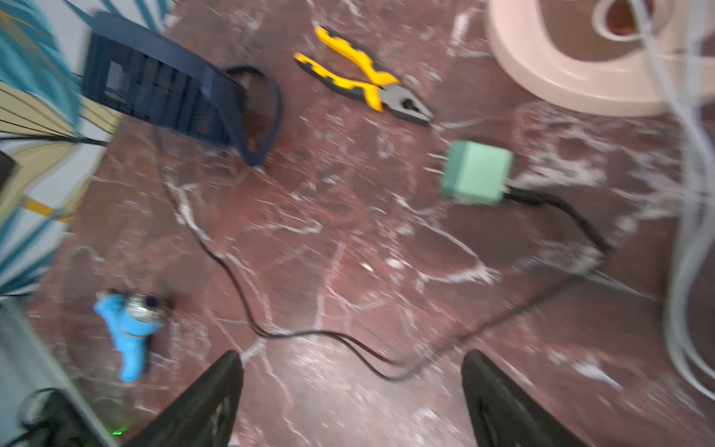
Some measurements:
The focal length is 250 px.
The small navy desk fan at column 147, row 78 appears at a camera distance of 0.209 metres.
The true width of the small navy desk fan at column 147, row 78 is 0.063 metres.
